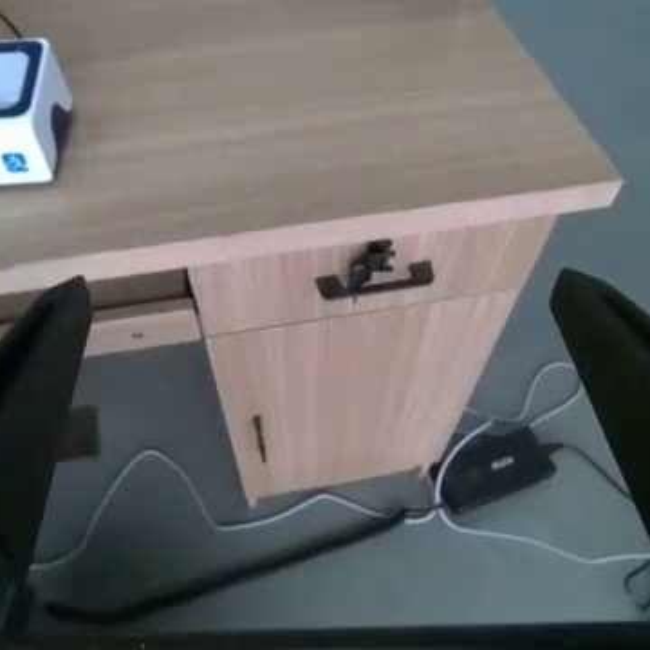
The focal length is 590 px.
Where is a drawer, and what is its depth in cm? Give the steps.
Location: (257, 295)
Edges: (197, 302), (540, 250)
Apparent size = √((540 - 197)² + (302 - 250)²) = 347 px
Real size ≈ 32.6 cm
Distance = focal length · real size / apparent size = 590 · 32.6 / 347 = 55.4 cm
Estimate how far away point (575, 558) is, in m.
1.021
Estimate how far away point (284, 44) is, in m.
0.615
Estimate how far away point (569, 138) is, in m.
0.512
